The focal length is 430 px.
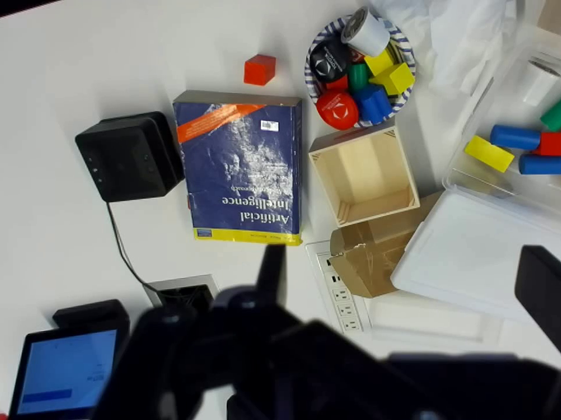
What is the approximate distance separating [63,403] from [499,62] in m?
0.93

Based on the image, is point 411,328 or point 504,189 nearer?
point 504,189

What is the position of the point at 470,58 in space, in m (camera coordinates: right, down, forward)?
(0.244, -0.195, 0.532)

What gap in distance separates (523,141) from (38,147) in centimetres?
76.7

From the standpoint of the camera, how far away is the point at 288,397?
3.89 inches

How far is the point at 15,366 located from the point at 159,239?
0.57m

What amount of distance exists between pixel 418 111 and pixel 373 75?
87 mm

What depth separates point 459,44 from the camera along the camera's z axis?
0.52 meters

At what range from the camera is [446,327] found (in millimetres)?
775

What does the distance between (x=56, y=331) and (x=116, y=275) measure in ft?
0.62

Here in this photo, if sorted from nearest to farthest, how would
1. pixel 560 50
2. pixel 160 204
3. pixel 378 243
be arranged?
pixel 560 50
pixel 378 243
pixel 160 204

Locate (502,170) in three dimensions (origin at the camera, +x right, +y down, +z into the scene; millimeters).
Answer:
(317, -57, 588)

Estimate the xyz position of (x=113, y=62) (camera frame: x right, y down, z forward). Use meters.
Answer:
(-0.248, -0.220, 0.667)

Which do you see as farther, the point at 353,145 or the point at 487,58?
the point at 353,145

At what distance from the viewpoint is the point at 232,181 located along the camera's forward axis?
0.68 meters

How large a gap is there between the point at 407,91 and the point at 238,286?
469 millimetres

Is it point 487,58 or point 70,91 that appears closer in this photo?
point 487,58

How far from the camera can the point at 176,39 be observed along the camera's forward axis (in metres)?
0.63

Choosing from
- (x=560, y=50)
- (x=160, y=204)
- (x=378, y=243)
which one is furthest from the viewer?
(x=160, y=204)

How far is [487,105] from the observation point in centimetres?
56.5

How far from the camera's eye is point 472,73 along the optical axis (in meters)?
0.54

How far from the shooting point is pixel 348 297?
77.1 centimetres

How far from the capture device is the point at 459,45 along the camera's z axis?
0.52 m
